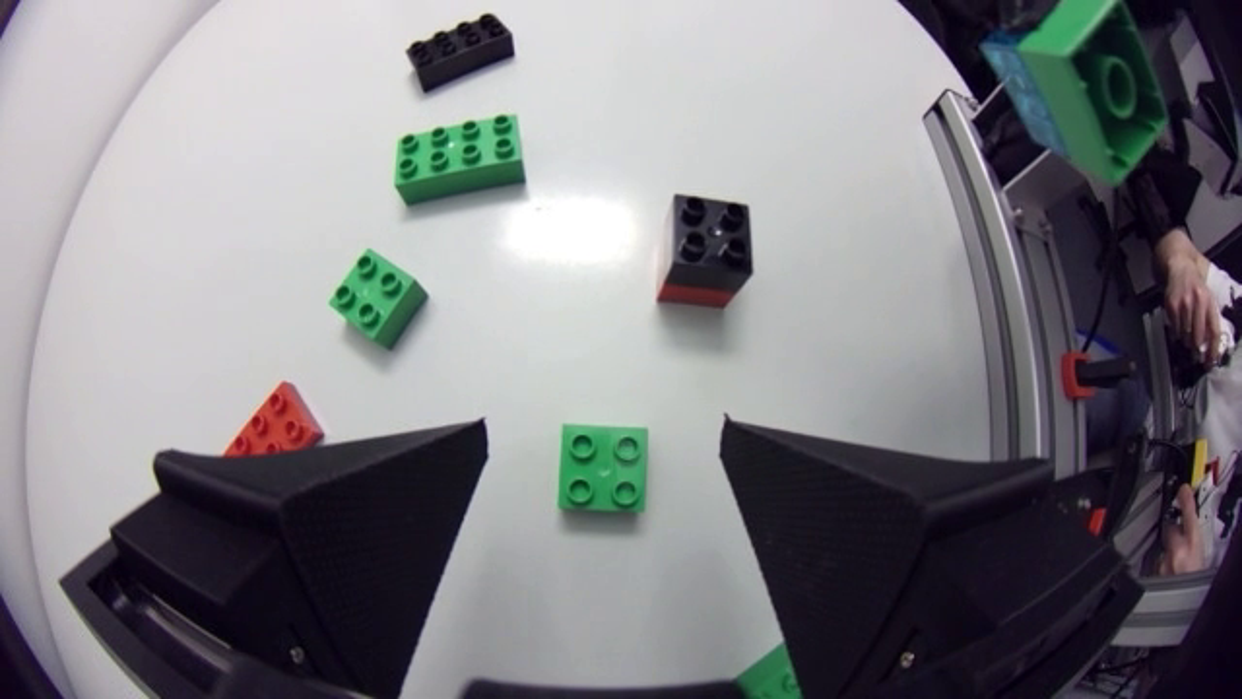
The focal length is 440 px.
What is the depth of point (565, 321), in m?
0.188
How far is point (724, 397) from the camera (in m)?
0.181
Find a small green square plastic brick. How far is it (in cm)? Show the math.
Position in the image: (604, 468)
Edges: (560, 466), (647, 470)
Size in the image = sqrt((647 - 560)**2 + (470 - 466)**2) = 87 px
Real size ~ 3.2 cm
Depth = focal length * real size / size in the image = 440 * 3.2 / 87 = 16.2 cm
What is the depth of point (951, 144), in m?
0.223
